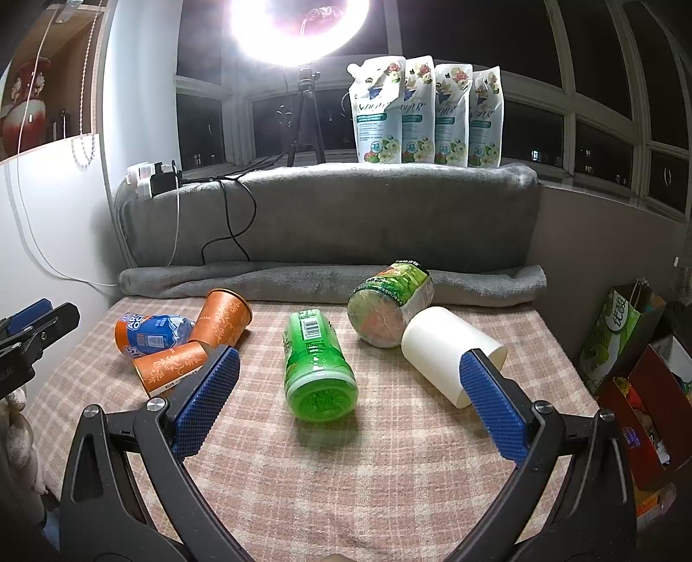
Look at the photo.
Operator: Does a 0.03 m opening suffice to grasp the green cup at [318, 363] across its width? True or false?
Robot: false
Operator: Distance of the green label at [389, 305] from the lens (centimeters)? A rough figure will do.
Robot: I'd estimate 28 cm.
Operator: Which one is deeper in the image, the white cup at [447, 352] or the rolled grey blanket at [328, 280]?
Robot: The rolled grey blanket is further away.
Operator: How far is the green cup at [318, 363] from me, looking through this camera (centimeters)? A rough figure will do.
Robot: Somewhere near 21 cm.
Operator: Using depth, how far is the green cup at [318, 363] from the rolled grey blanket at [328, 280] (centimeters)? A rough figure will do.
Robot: About 19 cm, straight-line.
